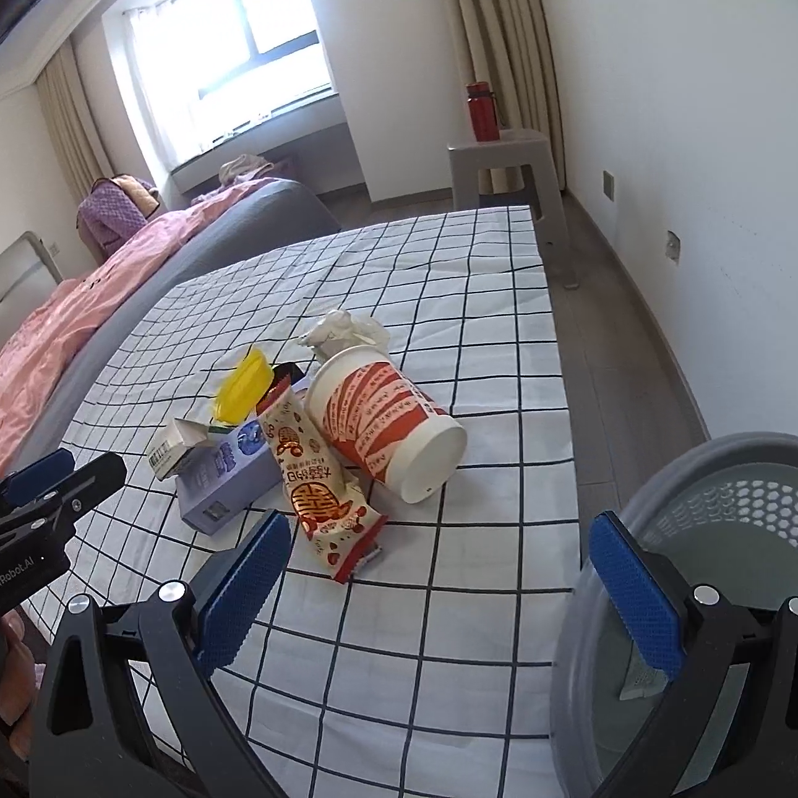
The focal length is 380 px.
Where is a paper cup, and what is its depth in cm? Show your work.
Pixel: (365, 408)
Edges: (349, 459), (417, 387)
Size in the image = sqrt((417 - 349)^2 + (459 - 387)^2) = 99 px
Physical size: about 5.6 cm
Depth = focal length * physical size / size in the image = 380 * 5.6 / 99 = 21.5 cm
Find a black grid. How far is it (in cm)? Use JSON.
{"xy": [407, 679], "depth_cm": 15.3}
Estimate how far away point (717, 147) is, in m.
0.384
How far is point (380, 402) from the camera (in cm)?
20.1
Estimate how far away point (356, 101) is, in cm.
145.0
